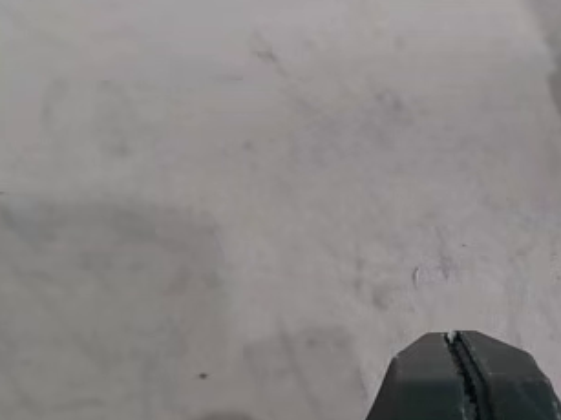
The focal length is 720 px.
[request] Can you tell if the spot at (39,150) is closer to the camera than the spot at (497,13)?
A: No B: Yes
[reply] B
[request] Can you tell if the spot at (200,249) is closer to the camera than the spot at (8,358)?
A: Yes B: No
[reply] B
[request] Can you tell if the spot at (214,373) is closer to the camera than the spot at (159,66)?
A: Yes B: No
[reply] A
[request] Quick check: how far is the spot at (39,150) from the spot at (497,13)?
A: 39 millimeters B: 100 millimeters C: 63 millimeters D: 161 millimeters
[reply] D
[request] In the actual world, the spot at (214,373) is how far from the spot at (200,249)?
A: 32 millimeters B: 19 millimeters C: 53 millimeters
[reply] A
[request] Find the distance between the spot at (86,121) and the camera.
A: 184 millimeters B: 329 millimeters
[reply] A
